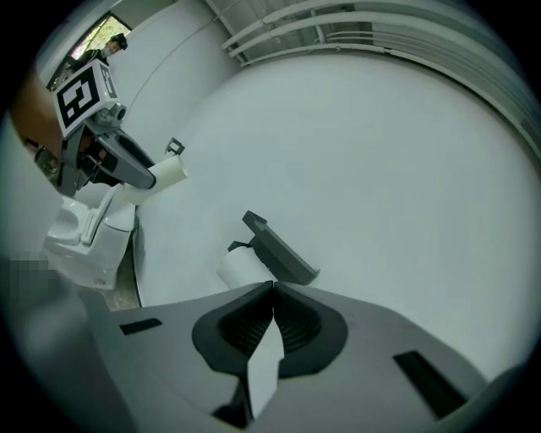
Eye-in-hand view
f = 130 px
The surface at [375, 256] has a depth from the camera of 8 inches.
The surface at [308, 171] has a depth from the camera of 13 inches.
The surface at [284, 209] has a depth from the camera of 12 inches.
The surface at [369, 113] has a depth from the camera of 12 inches.
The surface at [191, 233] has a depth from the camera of 18 inches.
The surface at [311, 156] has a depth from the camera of 13 inches.
